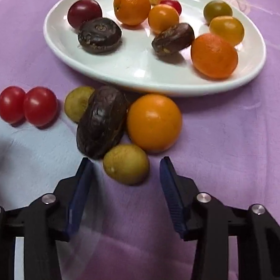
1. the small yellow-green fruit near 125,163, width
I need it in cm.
around 2.7 centimetres
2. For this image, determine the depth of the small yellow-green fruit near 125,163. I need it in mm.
around 104 millimetres
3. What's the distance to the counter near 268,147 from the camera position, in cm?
around 12.2 centimetres
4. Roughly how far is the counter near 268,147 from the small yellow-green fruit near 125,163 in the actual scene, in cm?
around 11.7 centimetres
